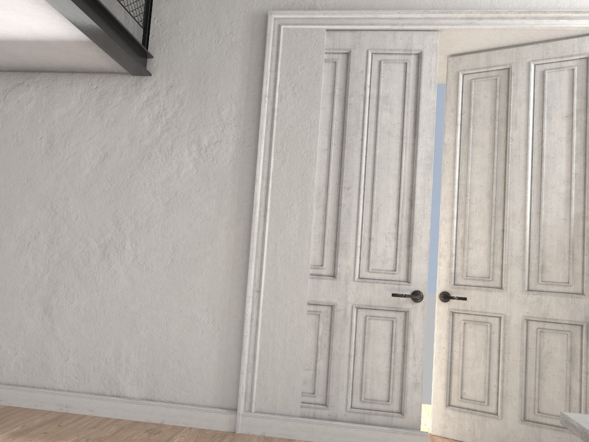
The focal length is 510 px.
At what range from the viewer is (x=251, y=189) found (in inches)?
141

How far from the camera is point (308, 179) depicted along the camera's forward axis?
11.6 ft

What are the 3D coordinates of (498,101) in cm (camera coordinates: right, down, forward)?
(147, -89, 368)

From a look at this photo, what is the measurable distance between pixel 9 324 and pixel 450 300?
321 cm

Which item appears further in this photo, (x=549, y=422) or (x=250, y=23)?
(x=250, y=23)

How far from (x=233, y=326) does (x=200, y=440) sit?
743 millimetres

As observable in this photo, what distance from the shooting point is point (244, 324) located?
3.49 metres

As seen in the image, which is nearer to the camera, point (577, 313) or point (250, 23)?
point (577, 313)

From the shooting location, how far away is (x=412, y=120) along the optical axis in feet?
11.5

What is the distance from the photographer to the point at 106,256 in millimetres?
3671

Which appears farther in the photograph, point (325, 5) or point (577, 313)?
point (325, 5)

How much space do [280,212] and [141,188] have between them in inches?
40.8

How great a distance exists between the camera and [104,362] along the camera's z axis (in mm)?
3595

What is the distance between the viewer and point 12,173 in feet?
12.6

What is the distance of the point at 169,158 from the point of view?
3.68m

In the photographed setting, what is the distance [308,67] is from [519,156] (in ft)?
5.25

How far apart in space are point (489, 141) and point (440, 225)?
2.27 ft

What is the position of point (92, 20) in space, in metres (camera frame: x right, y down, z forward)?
(-1.16, -1.18, 2.93)

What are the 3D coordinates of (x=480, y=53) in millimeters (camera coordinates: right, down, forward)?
(1374, -1270, 3777)

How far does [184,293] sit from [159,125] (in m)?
1.23

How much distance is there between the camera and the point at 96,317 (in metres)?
3.64
